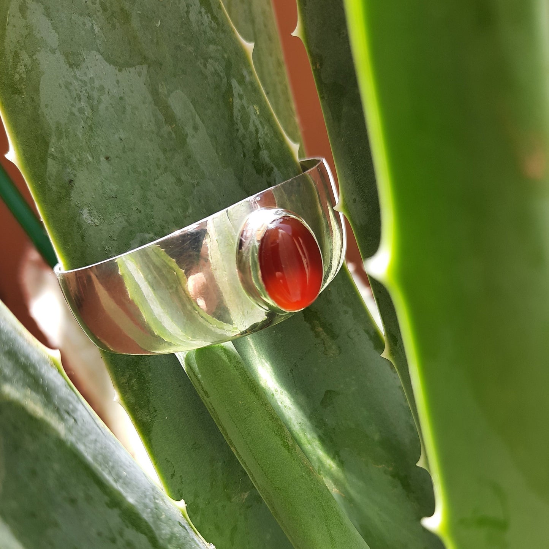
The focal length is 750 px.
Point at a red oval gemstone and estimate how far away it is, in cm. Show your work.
Pixel: (290, 264)
Endpoints: (282, 217), (298, 310)
Apparent size = √((298 - 282)² + (310 - 217)²) = 94 px
Physical size ≈ 1.9 cm
Depth = focal length × physical size / apparent size = 750 × 1.9 / 94 = 15.2 cm
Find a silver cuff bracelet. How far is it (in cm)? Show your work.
Pixel: (215, 272)
Endpoints: (81, 325), (340, 220)
Apparent size = √((340 - 81)² + (325 - 220)²) = 279 px
Physical size ≈ 5.9 cm
Depth = focal length × physical size / apparent size = 750 × 5.9 / 279 = 15.9 cm
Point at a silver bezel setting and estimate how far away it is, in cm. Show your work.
Pixel: (252, 255)
Endpoints: (257, 304), (267, 207)
Apparent size = √((267 - 257)² + (304 - 207)²) = 98 px
Physical size ≈ 2.0 cm
Depth = focal length × physical size / apparent size = 750 × 2.0 / 98 = 15.3 cm
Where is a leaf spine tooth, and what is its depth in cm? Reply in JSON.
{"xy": [378, 264], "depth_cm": 13.1}
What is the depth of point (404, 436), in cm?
20.5
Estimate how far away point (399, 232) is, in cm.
12.9
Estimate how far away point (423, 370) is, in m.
0.135
